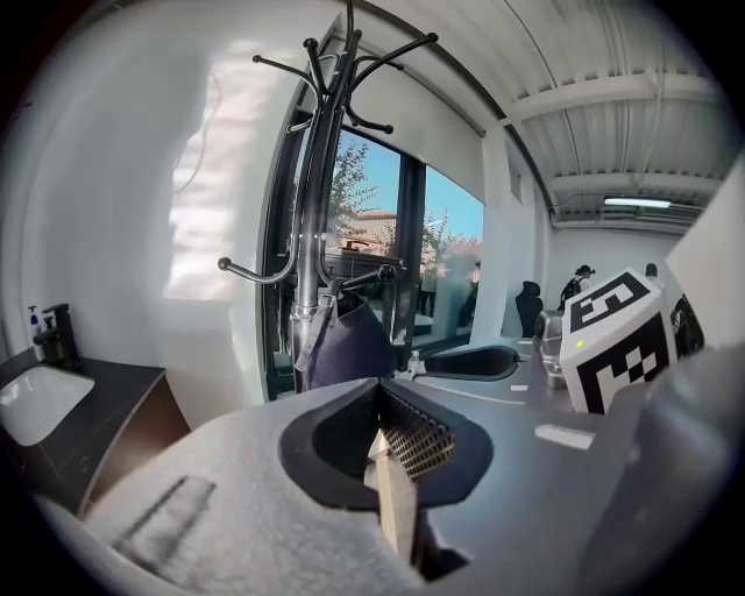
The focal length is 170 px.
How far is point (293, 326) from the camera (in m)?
0.25
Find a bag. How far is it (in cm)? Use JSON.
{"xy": [348, 343], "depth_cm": 18.3}
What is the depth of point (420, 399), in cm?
8.0
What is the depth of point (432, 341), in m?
1.39
